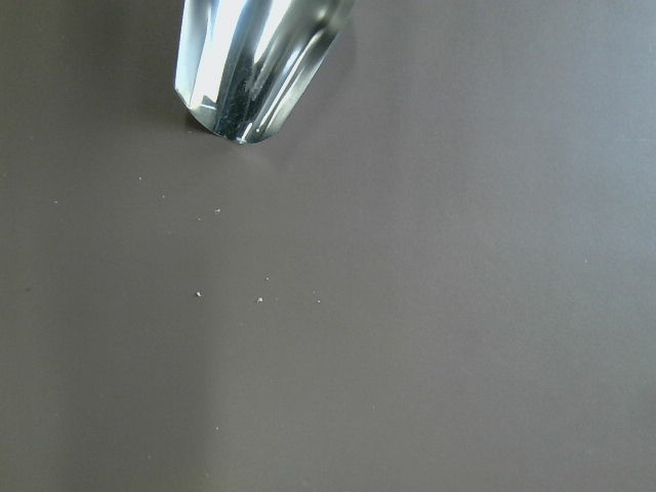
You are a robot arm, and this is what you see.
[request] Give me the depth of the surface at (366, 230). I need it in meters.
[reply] It's 0.315 meters away.
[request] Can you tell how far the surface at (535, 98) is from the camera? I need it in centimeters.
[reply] I'd say 32.4 centimeters.
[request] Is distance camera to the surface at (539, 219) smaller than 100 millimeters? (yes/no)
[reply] no
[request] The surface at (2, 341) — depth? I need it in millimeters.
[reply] 298 millimeters, roughly.
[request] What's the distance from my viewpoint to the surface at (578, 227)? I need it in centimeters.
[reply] It's roughly 32.6 centimeters from the lens.
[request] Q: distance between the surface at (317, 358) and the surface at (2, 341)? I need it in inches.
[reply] I get 7.9 inches.
